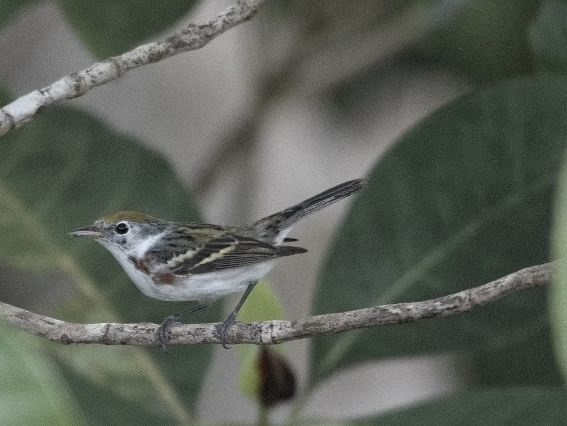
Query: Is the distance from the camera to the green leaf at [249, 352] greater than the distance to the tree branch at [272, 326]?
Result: yes
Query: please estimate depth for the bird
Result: 48.2 centimeters
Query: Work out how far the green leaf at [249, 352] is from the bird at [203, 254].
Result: 6.3 centimeters
